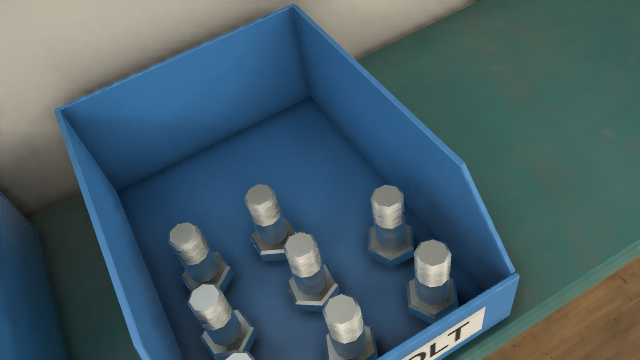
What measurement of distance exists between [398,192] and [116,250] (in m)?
0.132

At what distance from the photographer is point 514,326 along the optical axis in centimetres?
26.3

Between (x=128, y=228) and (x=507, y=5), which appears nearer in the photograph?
(x=128, y=228)

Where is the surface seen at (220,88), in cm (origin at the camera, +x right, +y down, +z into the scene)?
(-6.2, -5.7, 34.1)

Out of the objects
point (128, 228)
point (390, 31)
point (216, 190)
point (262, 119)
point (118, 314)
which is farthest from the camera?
point (390, 31)

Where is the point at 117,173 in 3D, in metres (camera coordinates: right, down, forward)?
(-0.127, -0.004, 0.343)

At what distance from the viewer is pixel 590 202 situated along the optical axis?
29.9 centimetres

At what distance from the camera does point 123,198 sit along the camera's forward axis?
34.7cm

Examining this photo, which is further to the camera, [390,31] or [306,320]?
[390,31]

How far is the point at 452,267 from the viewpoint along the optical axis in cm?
28.2

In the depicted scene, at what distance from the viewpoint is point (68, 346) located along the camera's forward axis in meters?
0.289

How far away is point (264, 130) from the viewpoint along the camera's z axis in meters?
0.368

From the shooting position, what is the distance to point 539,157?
32.3 cm

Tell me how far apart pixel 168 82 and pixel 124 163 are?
6.1 cm

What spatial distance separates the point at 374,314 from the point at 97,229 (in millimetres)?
136

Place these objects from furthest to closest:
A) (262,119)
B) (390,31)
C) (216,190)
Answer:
(390,31) > (262,119) > (216,190)

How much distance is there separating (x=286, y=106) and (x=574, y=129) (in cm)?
18.4

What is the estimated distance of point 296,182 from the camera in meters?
0.335

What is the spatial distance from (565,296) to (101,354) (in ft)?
0.779

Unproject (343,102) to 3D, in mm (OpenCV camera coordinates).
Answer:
(14, -46, 327)

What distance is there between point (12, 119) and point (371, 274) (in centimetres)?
22.0

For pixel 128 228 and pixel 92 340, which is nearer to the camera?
pixel 92 340

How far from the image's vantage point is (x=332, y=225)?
0.310 meters
